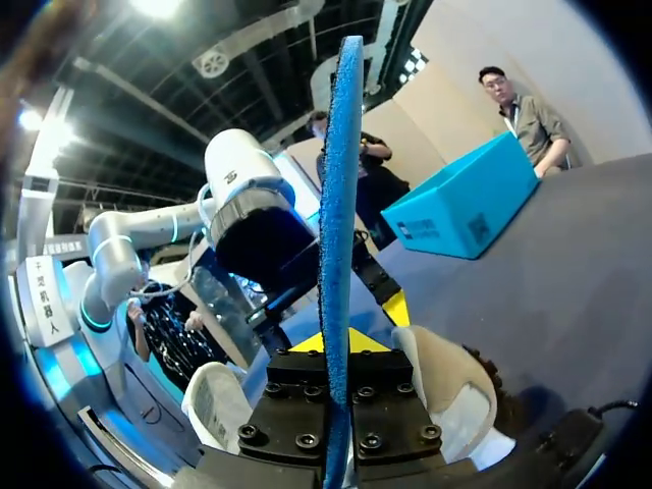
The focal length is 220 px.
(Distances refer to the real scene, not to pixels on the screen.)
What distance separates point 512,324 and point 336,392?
202 millimetres

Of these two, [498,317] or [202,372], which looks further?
[498,317]

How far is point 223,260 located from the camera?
5.46 inches

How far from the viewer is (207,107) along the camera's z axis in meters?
2.875

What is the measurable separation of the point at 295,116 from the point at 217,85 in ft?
7.970

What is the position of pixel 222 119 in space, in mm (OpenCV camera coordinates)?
(-2503, -2776, 3421)

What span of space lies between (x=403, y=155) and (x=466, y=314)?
2252 mm

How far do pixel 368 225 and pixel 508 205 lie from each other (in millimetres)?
1253

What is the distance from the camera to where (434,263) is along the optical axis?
0.437m

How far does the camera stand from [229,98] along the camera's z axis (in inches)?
119.68

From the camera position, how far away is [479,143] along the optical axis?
1.650 metres

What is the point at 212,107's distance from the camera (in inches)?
116.68

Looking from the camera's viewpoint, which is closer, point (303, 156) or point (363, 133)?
point (363, 133)

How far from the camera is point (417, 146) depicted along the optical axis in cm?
213.0

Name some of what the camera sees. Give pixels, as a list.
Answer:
- insole (338, 204)

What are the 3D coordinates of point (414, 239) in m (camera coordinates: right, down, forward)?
(0.194, -0.028, 0.547)

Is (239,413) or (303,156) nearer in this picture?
(239,413)

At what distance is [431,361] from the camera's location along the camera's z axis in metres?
0.079
